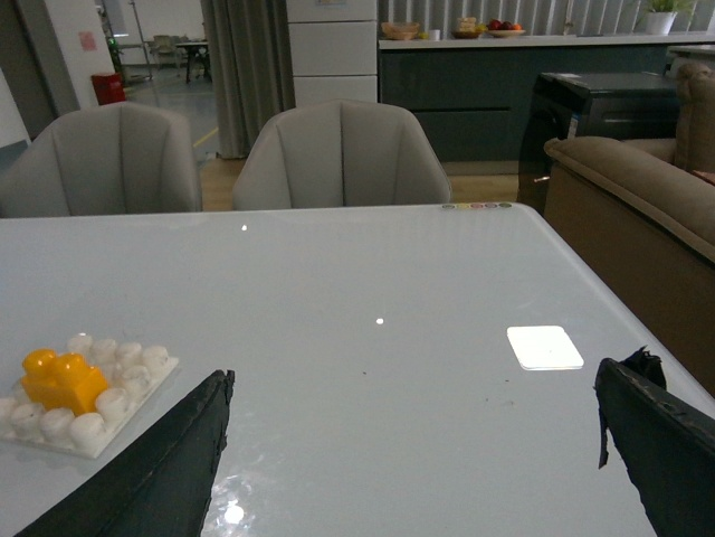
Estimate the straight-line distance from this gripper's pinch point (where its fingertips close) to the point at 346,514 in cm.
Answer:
29.9

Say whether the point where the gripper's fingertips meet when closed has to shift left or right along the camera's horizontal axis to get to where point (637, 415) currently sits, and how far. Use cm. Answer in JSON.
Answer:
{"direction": "right", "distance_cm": 4.6}

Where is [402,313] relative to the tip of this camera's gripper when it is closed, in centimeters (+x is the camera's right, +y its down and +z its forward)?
(5.0, 3.0, 48.2)

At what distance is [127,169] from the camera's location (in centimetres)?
102.7

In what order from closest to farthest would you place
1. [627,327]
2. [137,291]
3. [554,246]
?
[627,327]
[137,291]
[554,246]

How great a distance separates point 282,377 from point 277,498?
140 mm

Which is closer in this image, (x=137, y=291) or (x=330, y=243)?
(x=137, y=291)

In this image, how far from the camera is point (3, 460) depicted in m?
0.390

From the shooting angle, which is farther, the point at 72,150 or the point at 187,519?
the point at 72,150

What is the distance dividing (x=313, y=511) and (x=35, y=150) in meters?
1.089

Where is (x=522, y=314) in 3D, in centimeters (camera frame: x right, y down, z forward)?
(21.3, 5.3, 57.5)

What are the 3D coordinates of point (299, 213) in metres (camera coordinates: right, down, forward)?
(-0.112, -0.117, 0.859)

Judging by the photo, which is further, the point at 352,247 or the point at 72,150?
the point at 72,150

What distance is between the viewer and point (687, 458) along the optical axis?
7.4 centimetres

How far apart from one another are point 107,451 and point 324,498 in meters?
0.200

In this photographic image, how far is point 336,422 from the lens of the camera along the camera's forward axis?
1.395 feet

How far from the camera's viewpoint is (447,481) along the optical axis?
0.370m

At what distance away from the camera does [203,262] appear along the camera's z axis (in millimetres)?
711

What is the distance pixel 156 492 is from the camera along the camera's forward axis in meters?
0.070

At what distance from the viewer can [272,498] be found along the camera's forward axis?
35.8 cm

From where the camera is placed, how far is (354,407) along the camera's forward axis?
44.2cm

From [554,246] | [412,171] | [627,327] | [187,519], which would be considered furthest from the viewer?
[412,171]

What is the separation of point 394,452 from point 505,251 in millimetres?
437

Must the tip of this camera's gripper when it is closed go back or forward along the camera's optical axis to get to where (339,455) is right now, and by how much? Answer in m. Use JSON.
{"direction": "forward", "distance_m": 0.293}

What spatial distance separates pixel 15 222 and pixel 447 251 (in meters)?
0.820

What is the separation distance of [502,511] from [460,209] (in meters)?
0.609

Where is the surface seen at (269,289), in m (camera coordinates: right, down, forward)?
(-0.127, 0.022, 0.641)
